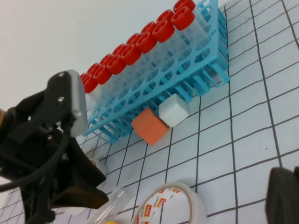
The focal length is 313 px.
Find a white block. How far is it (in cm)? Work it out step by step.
Position in the image: (174, 110)
Edges: (161, 119), (185, 101)
Apparent size = √((185 - 161)² + (119 - 101)²) = 30 px
Physical size ≈ 4.3 cm
Depth = focal length × physical size / apparent size = 313 × 4.3 / 30 = 44.9 cm
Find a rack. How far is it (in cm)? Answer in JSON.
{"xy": [213, 74], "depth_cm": 44.1}
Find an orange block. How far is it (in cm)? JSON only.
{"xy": [150, 125], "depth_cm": 43.2}
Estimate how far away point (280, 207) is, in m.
0.093
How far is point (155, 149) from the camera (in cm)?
43.3
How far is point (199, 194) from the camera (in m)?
0.331
